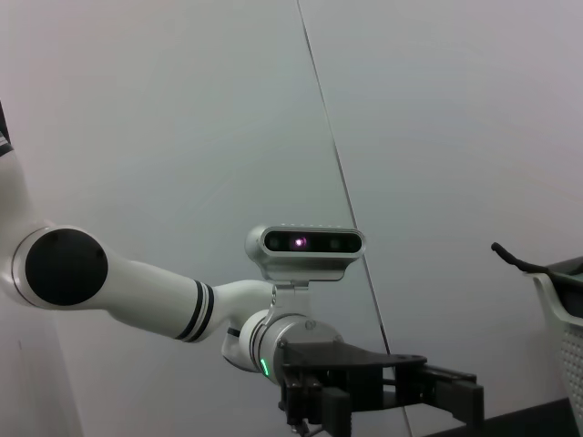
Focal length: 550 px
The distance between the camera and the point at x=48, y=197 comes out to 691 mm.
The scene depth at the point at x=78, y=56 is 699 mm.
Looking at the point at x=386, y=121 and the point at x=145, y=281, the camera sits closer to the point at x=145, y=281.
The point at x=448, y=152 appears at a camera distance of 741 mm.
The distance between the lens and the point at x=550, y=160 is 755 mm.
